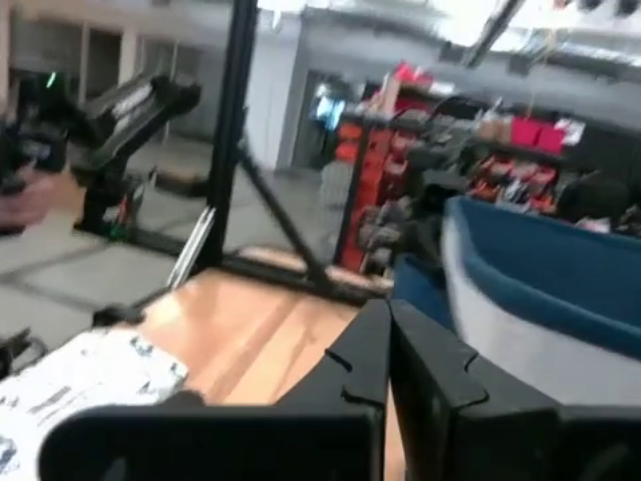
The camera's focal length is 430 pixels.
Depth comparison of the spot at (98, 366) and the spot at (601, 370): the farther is the spot at (98, 366).
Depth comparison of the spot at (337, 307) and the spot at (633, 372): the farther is the spot at (337, 307).
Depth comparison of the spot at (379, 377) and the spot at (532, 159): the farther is the spot at (532, 159).
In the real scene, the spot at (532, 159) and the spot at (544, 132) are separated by twelve centimetres, point to point.
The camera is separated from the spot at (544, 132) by one hundred seventy-nine centimetres.
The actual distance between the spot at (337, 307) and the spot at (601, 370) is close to fifty-nine centimetres.
